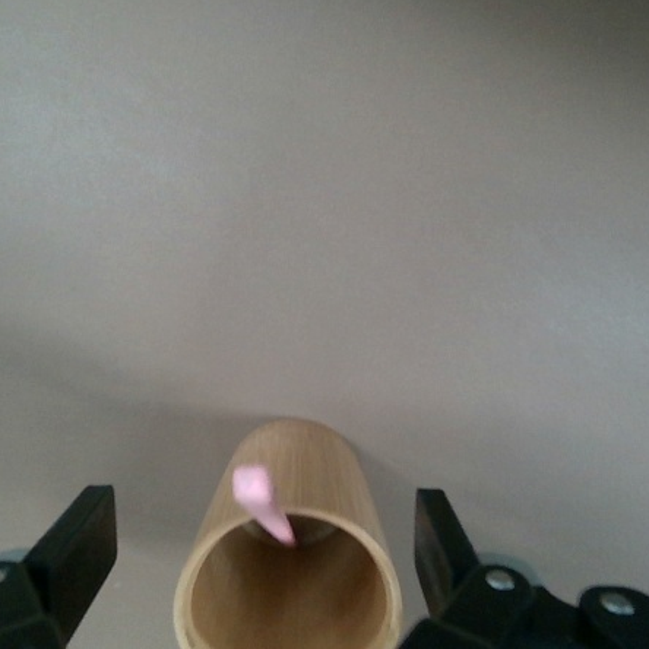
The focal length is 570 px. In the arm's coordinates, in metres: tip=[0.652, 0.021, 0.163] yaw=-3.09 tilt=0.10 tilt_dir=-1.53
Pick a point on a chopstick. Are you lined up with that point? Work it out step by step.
Chopstick: at (262, 503)
Spot straight below the gripper: (286, 400)
Offset right in the picture: about -0.006 m
Offset up in the picture: about -0.016 m
Picture right, in the arm's axes = (cos(yaw), sin(yaw)) = (cos(-3.09), sin(-3.09)) = (-0.999, -0.052)
Picture up, in the arm's axes = (-sin(yaw), cos(yaw)) = (0.052, -0.999)
Move = offset right * picture right + offset up * picture up = -0.006 * (-0.999, -0.052) + (-0.016) * (0.052, -0.999) = (0.005, 0.016) m
New position = tip + move = (0.652, 0.021) + (0.005, 0.016) = (0.657, 0.037) m
Length of the move = sqrt(0.005^2 + 0.016^2) = 0.017 m
Lined up (within 0.02 m)? 0.017 < 0.02, so yes
